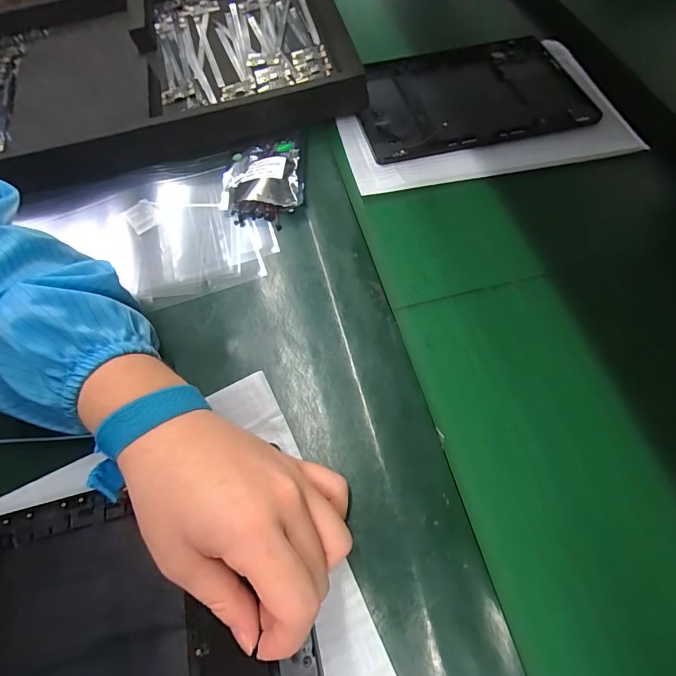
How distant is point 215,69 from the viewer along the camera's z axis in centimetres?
44.7

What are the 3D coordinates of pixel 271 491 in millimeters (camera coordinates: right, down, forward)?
(-32, 73, 190)

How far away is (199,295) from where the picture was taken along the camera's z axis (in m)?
0.327

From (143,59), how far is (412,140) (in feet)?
0.956

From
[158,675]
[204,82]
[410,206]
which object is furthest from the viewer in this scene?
[204,82]

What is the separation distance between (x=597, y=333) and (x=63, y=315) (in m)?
0.439

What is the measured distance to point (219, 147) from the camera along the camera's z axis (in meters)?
0.391

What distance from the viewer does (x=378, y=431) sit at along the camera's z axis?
0.264m

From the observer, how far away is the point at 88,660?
0.218 metres

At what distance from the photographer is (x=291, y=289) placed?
323 mm

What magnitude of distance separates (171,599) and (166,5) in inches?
24.55

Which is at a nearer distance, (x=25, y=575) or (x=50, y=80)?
(x=25, y=575)

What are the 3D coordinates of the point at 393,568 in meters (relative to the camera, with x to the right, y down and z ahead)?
(0.032, 0.132, 0.229)

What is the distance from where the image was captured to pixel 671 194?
1.200ft

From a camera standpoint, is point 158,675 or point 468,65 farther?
point 468,65

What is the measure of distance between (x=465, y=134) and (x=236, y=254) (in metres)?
0.254

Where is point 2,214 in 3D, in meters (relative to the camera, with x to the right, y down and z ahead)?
(-0.232, -0.086, 0.278)

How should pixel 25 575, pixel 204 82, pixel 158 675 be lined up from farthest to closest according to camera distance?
pixel 204 82
pixel 25 575
pixel 158 675

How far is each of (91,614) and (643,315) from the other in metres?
0.486

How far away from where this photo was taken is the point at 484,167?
0.373 meters

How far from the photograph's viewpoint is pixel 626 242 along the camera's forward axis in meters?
0.371

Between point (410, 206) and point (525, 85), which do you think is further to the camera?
point (525, 85)

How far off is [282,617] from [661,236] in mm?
430
